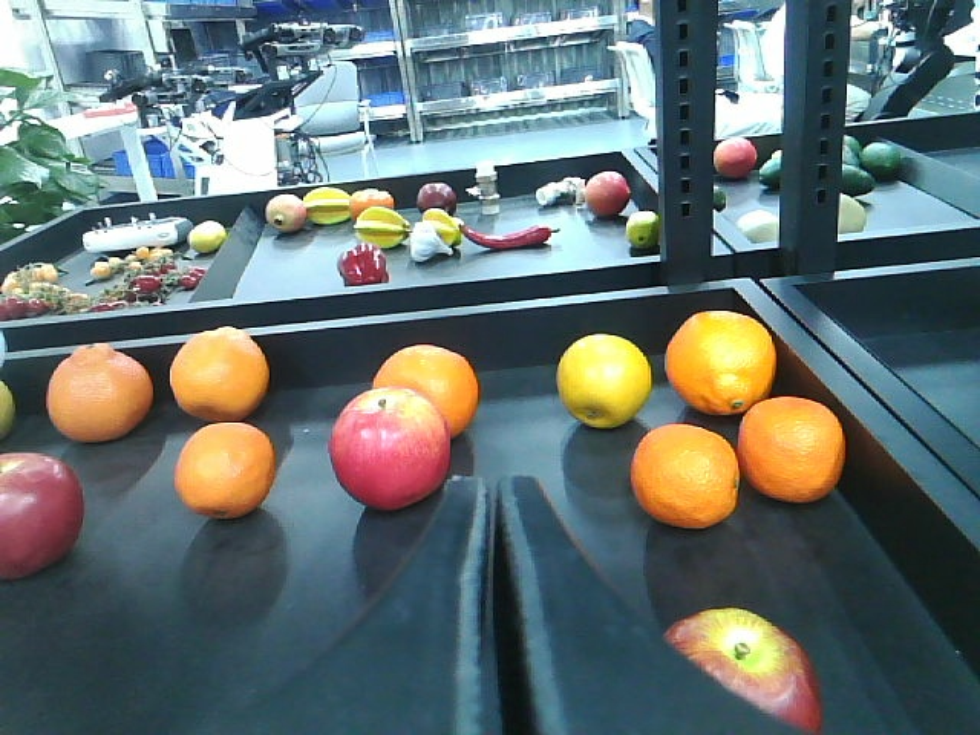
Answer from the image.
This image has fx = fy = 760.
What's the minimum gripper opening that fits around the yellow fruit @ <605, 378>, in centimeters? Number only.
8.5
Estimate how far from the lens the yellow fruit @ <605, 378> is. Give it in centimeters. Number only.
65.9
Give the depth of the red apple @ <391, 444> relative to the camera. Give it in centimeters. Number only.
57.7
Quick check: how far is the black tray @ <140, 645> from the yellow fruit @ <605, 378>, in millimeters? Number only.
399
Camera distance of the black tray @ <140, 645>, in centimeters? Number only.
50.7
